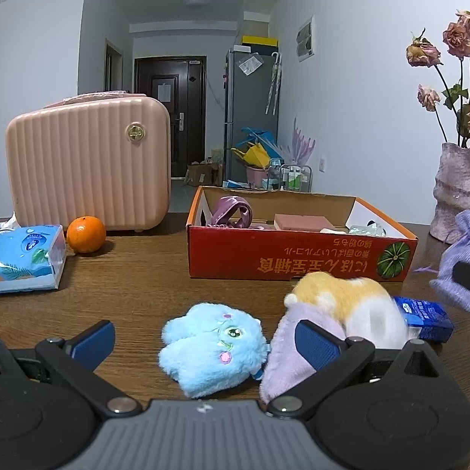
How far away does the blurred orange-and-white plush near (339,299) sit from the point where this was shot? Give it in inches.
9 in

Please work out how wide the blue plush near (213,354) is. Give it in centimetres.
9 cm

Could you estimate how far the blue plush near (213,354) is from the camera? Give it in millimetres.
199 mm

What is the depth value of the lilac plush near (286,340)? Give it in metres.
0.19 m

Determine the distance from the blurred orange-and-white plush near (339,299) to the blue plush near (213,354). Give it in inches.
5 in

